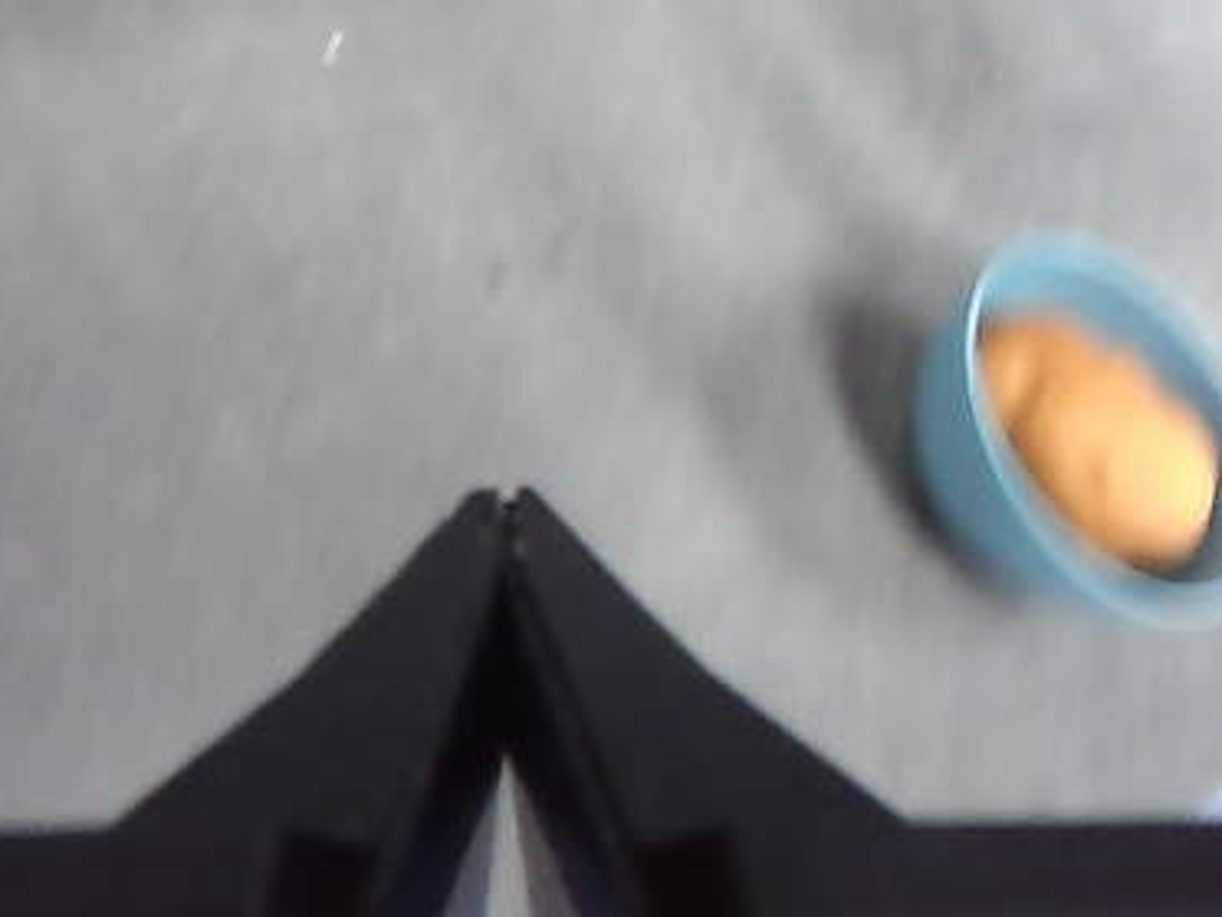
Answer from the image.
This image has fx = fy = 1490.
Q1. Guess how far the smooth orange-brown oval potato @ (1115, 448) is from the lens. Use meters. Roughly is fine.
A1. It's roughly 0.46m from the lens.

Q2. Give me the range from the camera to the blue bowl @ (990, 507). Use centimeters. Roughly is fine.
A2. The blue bowl @ (990, 507) sits about 45cm away.

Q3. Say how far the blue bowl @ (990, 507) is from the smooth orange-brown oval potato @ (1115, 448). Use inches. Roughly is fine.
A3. Best guess: 2in.

